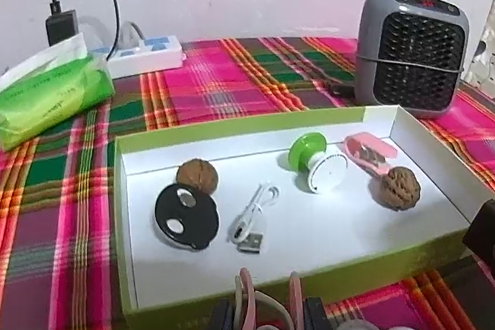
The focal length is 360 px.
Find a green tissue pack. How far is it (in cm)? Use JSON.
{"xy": [43, 98], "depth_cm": 28.8}
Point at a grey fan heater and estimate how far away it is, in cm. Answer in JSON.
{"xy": [413, 37], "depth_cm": 29.0}
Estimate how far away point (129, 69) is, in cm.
39.8
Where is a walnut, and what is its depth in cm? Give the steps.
Location: (196, 174)
Edge pixels: (179, 166), (217, 182)
Size in pixels = √((217 - 179)² + (182 - 166)²) = 41 px
True size ≈ 2.7 cm
Depth = focal length × true size / size in pixels = 360 × 2.7 / 41 = 23.7 cm
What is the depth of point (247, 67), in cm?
43.2
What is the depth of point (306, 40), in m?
0.55
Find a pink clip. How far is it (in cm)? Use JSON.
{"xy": [368, 150], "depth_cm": 26.8}
